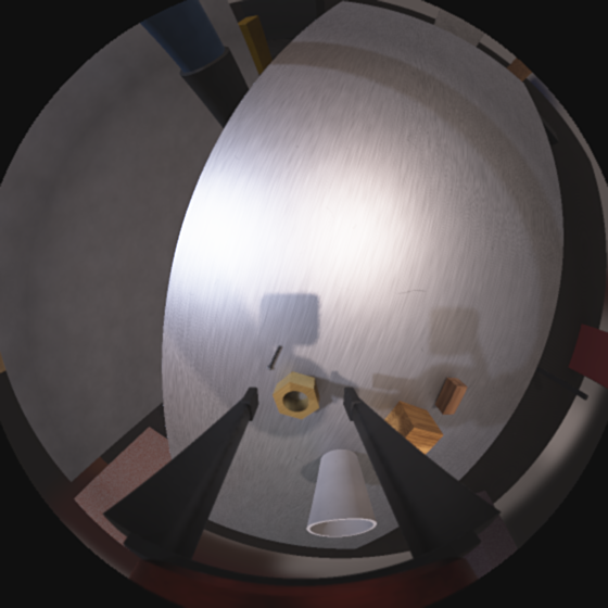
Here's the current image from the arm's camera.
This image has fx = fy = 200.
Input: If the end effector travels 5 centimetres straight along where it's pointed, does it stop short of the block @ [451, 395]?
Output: no
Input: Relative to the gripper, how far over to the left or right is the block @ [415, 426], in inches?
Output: right 4.0 inches
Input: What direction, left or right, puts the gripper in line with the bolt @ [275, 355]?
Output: left
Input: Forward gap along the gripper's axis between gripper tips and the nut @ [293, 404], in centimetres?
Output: 4.9 centimetres
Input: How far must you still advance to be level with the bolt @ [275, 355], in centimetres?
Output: 5.0 centimetres
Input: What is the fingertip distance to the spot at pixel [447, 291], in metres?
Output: 0.164 metres
